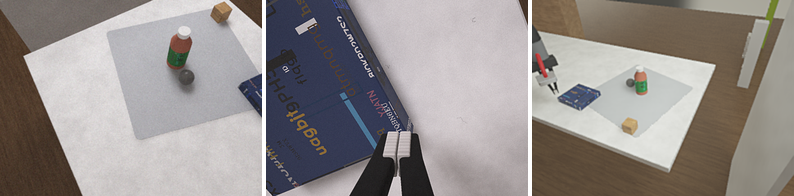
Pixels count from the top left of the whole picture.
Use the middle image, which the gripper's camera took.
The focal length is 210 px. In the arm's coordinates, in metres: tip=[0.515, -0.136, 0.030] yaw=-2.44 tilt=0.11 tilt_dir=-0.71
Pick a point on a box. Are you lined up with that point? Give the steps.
Box: pixel (305, 91)
Going straight down, the gripper lands at: (407, 102)
Error right in the image: about -0.061 m
Error up in the image: about 0.018 m
Image right, in the arm's axes = (cos(yaw), sin(yaw)) = (cos(-2.44), sin(-2.44)) = (-0.764, -0.645)
Image up, in the arm's axes = (-sin(yaw), cos(yaw)) = (0.645, -0.764)
Move = error right * image right + error up * image up = -0.061 * (-0.764, -0.645) + 0.018 * (0.645, -0.764) = (0.058, 0.026) m
Goal = tip + move = (0.515, -0.136) + (0.058, 0.026) = (0.573, -0.110) m
Length of the move = sqrt(0.058^2 + 0.026^2) = 0.064 m
Lined up (within 0.02 m)? 0.064 >= 0.02, so no
